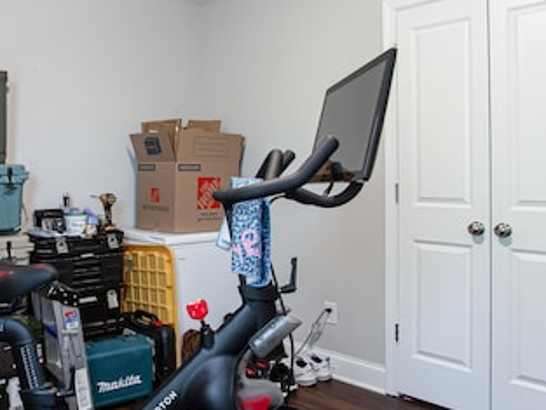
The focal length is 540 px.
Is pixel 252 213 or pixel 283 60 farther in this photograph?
pixel 283 60

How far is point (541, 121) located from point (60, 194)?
274cm

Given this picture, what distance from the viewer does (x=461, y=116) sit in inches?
120

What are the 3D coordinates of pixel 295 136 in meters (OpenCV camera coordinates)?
(0.13, -0.46, 3.70)

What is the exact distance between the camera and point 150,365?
2994 millimetres

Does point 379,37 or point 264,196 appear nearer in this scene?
point 264,196

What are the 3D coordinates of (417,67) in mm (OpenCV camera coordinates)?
(785, -779, 3164)

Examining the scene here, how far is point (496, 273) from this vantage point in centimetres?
297

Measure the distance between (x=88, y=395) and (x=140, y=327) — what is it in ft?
2.85

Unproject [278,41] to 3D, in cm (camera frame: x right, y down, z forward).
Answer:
(2, -115, 378)

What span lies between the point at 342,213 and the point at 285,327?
6.36 feet

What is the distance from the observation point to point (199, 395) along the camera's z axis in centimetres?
163

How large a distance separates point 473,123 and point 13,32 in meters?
2.72

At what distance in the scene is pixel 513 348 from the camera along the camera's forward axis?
116 inches

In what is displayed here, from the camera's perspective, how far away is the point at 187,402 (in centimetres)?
164

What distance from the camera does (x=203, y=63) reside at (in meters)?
4.31

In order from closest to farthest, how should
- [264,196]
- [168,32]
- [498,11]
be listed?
[264,196] < [498,11] < [168,32]

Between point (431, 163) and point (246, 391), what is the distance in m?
1.95

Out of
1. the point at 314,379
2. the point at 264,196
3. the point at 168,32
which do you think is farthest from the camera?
the point at 168,32

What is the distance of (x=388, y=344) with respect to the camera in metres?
3.34

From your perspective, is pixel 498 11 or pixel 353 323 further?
pixel 353 323

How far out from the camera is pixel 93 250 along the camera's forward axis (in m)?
3.07

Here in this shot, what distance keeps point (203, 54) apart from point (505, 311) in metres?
2.78
